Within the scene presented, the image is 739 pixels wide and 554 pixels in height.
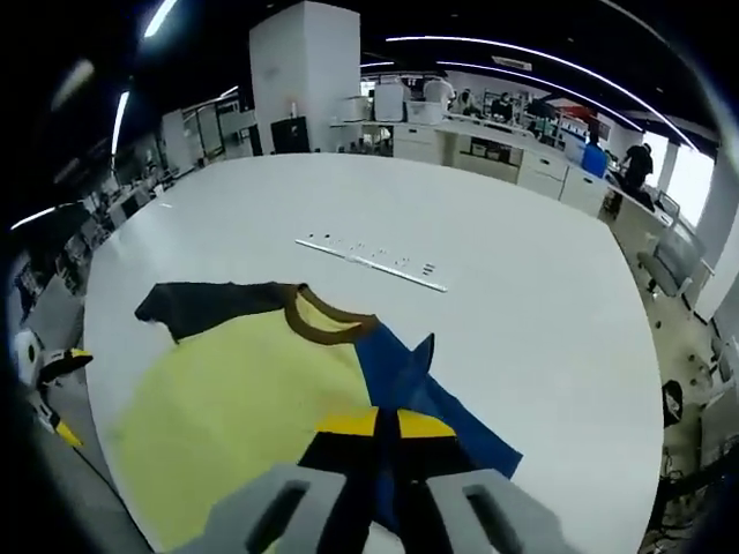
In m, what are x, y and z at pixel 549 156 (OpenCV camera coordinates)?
(1.346, -1.125, 1.384)

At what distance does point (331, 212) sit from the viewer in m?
0.51

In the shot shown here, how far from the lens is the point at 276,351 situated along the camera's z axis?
0.27 meters

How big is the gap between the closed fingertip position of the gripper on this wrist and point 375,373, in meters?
0.13

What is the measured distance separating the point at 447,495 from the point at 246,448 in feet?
0.77

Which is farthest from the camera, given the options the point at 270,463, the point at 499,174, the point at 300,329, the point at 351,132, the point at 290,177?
the point at 499,174

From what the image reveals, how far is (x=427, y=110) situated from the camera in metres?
1.64

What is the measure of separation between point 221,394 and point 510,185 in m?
0.90

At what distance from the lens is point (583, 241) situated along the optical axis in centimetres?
45.5

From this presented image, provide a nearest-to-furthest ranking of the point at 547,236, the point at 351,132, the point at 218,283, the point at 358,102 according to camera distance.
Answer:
the point at 218,283
the point at 547,236
the point at 358,102
the point at 351,132

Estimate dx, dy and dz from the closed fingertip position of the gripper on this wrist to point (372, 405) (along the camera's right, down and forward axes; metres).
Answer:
(-0.021, 0.054, 0.098)

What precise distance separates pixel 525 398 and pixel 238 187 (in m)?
1.00

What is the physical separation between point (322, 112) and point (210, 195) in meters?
2.09

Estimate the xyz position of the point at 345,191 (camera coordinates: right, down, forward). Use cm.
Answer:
(-9.6, -27.8, 60.0)

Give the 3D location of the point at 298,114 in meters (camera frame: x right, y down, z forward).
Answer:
(-0.898, -1.950, 1.980)

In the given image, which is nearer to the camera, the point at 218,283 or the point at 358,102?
the point at 218,283

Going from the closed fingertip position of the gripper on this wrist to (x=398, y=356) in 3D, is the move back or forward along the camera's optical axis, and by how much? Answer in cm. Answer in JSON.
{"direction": "forward", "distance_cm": 13.7}

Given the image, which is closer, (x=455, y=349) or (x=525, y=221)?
(x=455, y=349)

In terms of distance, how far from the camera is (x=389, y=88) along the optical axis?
1.60 meters

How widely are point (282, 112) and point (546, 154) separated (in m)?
2.72

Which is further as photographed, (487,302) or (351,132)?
(351,132)

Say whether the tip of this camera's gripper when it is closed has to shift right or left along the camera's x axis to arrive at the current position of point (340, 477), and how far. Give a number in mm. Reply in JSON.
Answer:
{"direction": "left", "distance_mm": 24}

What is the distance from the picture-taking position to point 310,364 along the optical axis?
0.852ft

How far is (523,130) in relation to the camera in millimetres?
3325

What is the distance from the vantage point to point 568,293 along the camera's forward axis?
0.33 metres

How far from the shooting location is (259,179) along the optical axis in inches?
29.90

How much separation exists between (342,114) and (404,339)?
2.58 meters
